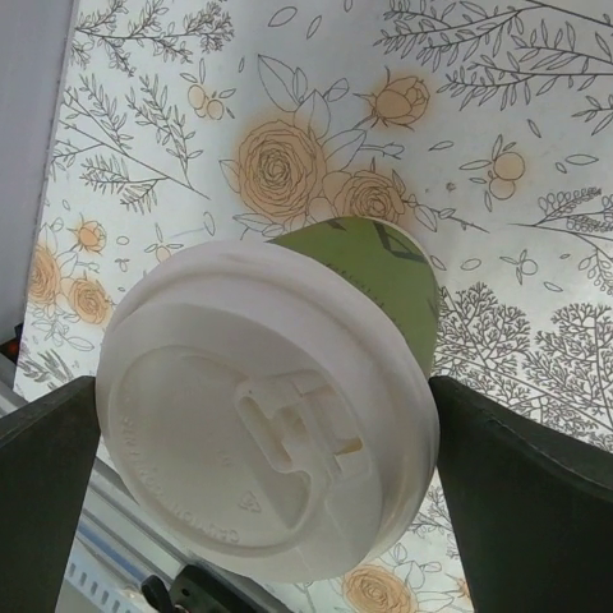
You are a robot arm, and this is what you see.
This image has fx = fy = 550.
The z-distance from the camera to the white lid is 12.1 centimetres.
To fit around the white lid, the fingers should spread 8.6 centimetres.
